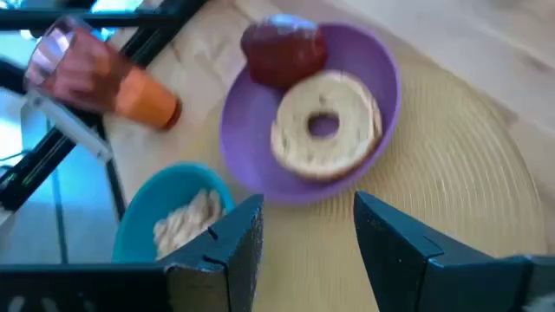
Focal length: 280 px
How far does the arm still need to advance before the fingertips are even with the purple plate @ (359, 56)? 0.203 metres
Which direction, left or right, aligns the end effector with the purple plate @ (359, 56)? right
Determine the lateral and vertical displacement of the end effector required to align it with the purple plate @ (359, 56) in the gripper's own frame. right 0.065 metres, up 0.051 metres
